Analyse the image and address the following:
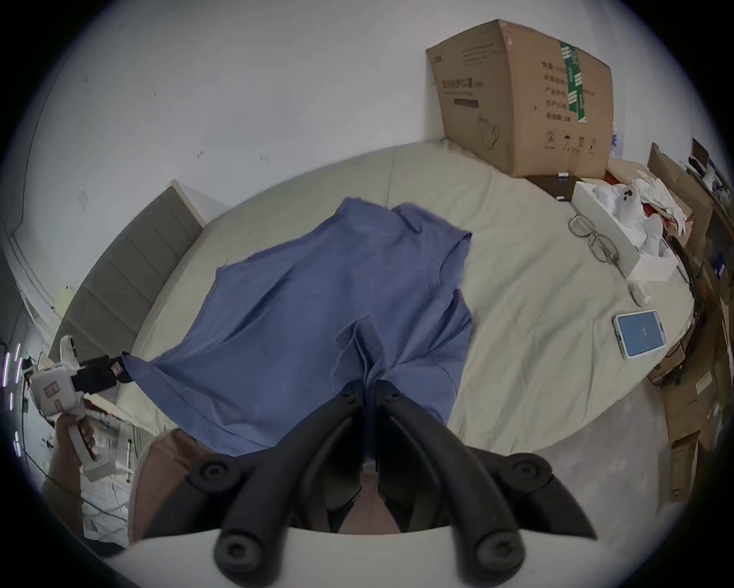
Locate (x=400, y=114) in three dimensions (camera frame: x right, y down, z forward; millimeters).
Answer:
(163, -868, 808)

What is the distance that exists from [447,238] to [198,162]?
1342 mm

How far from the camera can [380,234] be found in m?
0.406

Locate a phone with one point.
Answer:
(639,334)

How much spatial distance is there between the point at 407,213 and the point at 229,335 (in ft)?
1.427

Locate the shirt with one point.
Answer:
(316, 302)

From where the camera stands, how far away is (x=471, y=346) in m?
0.252

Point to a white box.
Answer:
[620,231]

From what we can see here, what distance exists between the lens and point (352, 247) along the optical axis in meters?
0.406

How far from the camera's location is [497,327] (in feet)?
0.851

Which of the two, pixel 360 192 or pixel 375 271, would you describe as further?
pixel 360 192

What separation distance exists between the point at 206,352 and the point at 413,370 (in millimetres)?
405

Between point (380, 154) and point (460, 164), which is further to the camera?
point (380, 154)

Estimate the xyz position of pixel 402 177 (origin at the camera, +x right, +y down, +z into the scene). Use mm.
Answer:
(112, -366, 615)

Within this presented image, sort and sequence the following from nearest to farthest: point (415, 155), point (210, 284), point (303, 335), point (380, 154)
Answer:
point (303, 335), point (210, 284), point (415, 155), point (380, 154)

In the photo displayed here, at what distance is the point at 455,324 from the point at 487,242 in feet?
0.653

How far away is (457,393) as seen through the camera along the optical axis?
0.221 meters

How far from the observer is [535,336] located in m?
0.232

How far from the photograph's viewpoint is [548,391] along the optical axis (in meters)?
0.185

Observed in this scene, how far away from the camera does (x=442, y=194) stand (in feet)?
1.623
